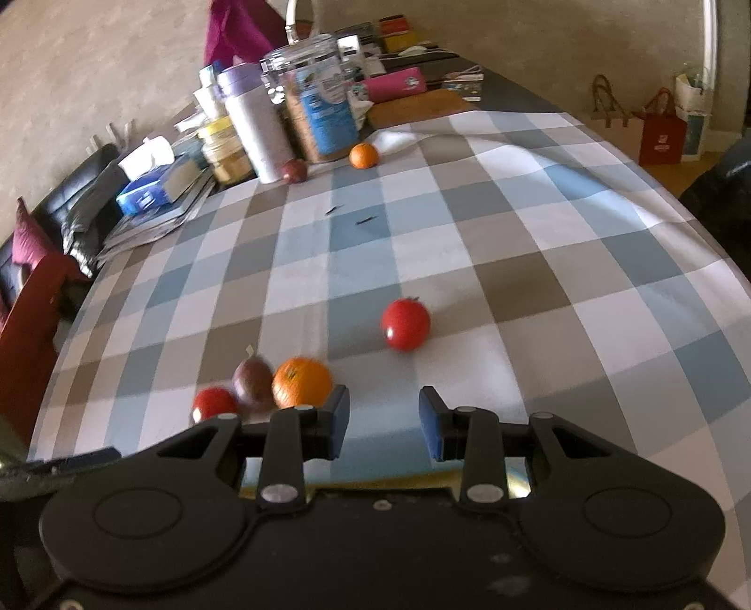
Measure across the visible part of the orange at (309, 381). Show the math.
Actual size ≈ 4.0 cm
Edges: (272, 382), (332, 381)
Size in the image = √((332 − 272)² + (382 − 381)²) = 60 px
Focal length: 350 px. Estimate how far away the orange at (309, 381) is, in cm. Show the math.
Depth = focal length × actual size / size in the image = 350 × 4.0 / 60 = 23.3 cm
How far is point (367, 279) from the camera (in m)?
0.305
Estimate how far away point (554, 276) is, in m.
0.260
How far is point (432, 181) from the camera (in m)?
0.388
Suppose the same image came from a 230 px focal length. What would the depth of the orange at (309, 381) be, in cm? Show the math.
Depth = focal length × actual size / size in the image = 230 × 4.0 / 60 = 15.3 cm
